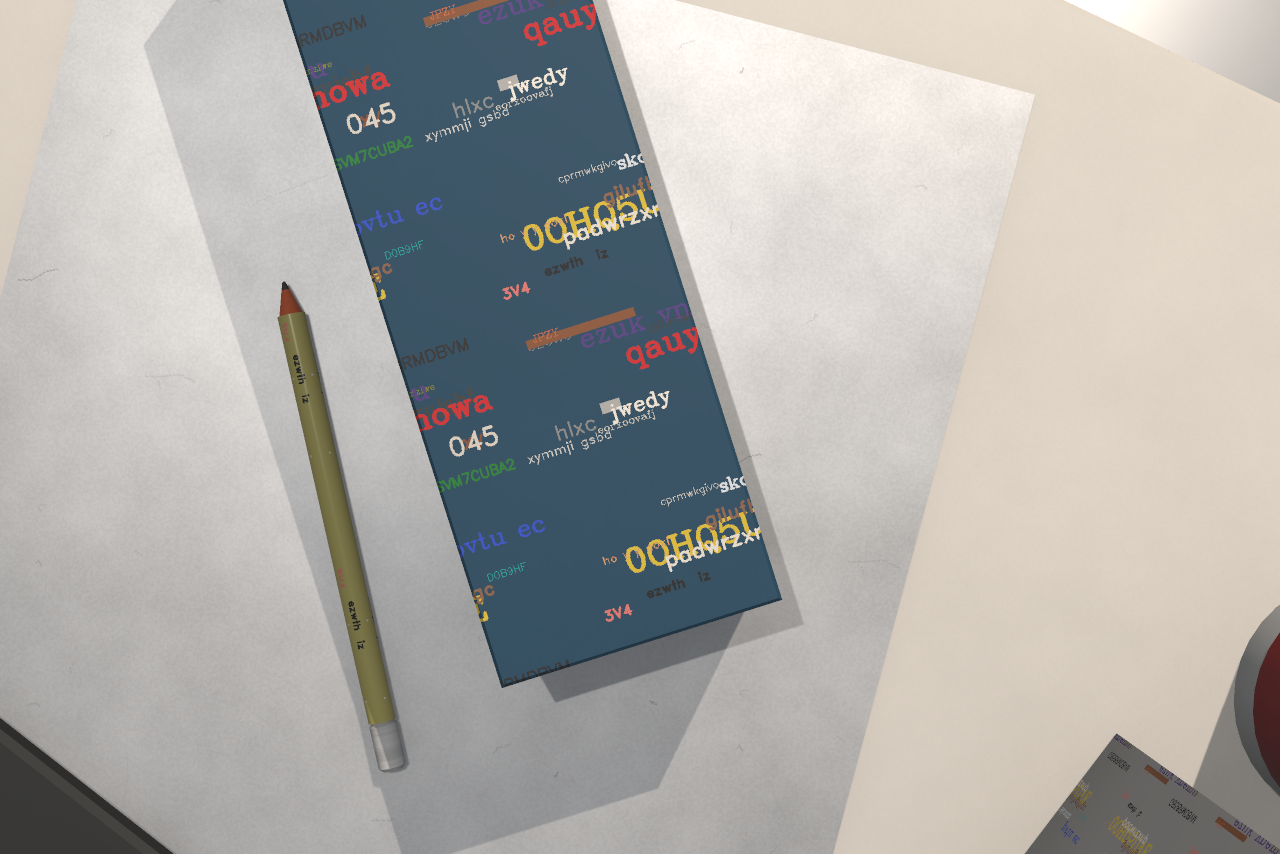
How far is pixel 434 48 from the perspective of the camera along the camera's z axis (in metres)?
0.389

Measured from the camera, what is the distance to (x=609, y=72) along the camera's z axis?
1.276ft

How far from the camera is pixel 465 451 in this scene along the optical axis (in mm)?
391

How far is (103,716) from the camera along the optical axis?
459mm

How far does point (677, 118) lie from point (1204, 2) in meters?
0.998

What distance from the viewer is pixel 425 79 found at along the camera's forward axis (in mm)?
389

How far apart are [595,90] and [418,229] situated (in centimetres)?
5.2

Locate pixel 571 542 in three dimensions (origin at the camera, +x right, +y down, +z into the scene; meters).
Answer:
(-0.016, 0.027, 0.391)

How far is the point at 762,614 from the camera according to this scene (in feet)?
1.500

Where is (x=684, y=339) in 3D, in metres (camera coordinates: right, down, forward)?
(0.010, -0.020, 0.390)

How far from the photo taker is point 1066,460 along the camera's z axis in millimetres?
458

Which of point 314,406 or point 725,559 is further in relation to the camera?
point 314,406

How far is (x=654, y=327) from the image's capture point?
390 mm

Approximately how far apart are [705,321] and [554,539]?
9.3cm

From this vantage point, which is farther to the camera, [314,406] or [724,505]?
[314,406]

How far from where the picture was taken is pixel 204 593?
45.8 cm

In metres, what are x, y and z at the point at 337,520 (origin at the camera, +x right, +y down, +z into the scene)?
(-0.081, 0.025, 0.450)

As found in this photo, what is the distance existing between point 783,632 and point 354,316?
0.144 m

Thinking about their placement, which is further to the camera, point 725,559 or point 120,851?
point 120,851

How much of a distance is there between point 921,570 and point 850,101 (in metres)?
0.128

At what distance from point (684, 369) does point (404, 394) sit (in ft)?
0.329
